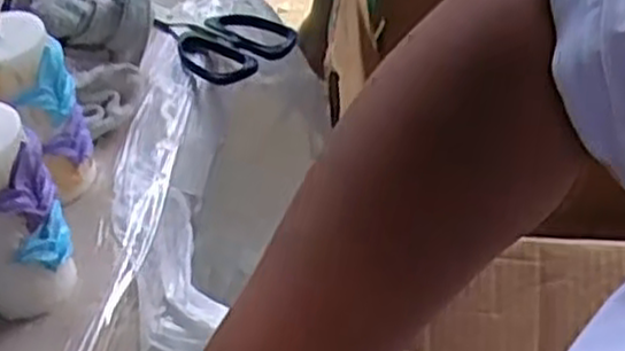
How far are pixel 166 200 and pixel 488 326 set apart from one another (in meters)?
0.23

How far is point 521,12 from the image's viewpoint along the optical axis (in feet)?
1.01

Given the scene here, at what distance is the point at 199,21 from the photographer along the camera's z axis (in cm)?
65.9

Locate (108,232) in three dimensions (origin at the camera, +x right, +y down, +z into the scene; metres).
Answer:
(-0.119, 0.033, 0.505)

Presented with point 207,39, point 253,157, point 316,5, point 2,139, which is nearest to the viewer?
point 2,139

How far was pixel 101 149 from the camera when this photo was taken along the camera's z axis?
0.56 m

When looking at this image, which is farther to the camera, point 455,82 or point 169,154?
point 169,154

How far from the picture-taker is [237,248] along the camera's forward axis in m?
0.79

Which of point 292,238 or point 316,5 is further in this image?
point 316,5

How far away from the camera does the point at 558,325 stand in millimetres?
590

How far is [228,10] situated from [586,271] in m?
0.33

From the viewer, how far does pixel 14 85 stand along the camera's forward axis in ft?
1.50

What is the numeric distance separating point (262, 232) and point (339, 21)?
0.25 meters

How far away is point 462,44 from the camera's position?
0.32 metres

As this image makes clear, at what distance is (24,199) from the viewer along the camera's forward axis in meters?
0.41

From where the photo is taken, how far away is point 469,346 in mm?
586

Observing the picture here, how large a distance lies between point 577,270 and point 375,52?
0.31m

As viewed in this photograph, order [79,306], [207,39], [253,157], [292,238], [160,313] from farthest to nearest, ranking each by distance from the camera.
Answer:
[253,157]
[207,39]
[160,313]
[79,306]
[292,238]

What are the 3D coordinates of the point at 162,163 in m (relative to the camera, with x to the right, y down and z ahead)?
(-0.095, -0.008, 0.547)

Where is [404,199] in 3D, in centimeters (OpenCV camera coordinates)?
(3.4, 0.9, 31.4)

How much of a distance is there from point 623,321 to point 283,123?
0.50 meters

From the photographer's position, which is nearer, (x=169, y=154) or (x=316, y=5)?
(x=169, y=154)

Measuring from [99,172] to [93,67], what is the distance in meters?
0.08
